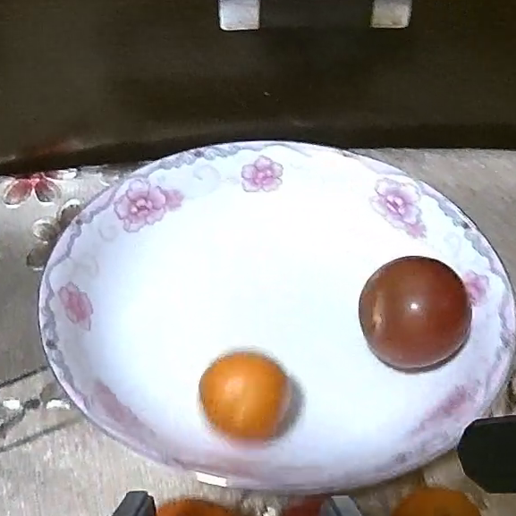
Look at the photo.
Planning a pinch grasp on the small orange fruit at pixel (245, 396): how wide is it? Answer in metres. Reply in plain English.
A gripper closing on the small orange fruit at pixel (245, 396) needs an opening of about 0.030 m.
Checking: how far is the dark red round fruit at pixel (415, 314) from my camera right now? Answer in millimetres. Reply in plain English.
Measured from the camera, the dark red round fruit at pixel (415, 314) is 230 mm away.
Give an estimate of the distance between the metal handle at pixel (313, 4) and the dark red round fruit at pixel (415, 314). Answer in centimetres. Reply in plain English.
Measured point to point, the metal handle at pixel (313, 4) and the dark red round fruit at pixel (415, 314) are 15.3 cm apart.
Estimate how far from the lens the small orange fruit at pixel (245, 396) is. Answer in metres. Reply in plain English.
The distance between the lens and the small orange fruit at pixel (245, 396) is 0.224 m.
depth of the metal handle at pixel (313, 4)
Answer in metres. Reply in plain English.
Looking through the camera, the metal handle at pixel (313, 4) is about 0.271 m away.
